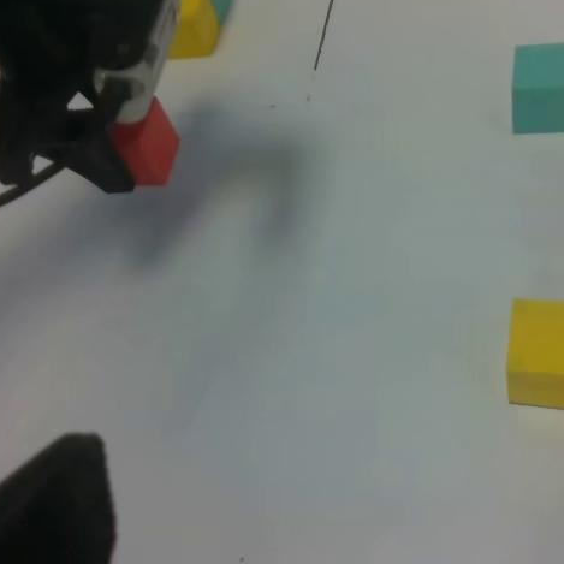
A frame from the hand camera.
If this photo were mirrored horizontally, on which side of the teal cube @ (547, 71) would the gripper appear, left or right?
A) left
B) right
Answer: B
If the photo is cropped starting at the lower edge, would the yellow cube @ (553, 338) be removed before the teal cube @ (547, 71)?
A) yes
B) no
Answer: A
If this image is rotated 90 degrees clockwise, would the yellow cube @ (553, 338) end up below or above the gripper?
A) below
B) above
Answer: A
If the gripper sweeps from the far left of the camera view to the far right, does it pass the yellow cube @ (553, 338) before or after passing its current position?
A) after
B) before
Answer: A
